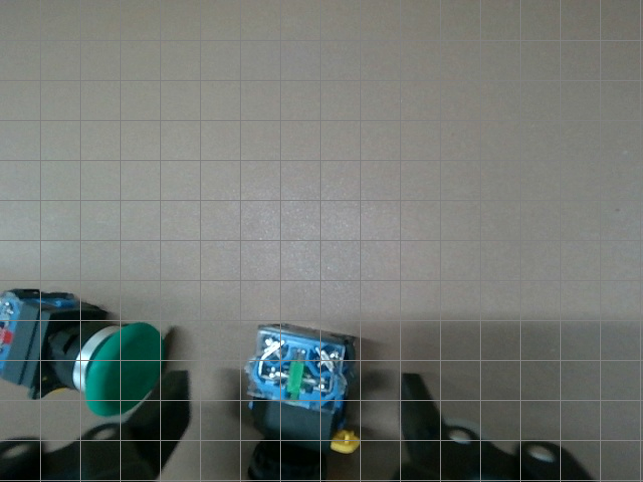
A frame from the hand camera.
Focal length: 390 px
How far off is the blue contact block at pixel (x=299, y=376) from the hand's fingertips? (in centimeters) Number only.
3.1
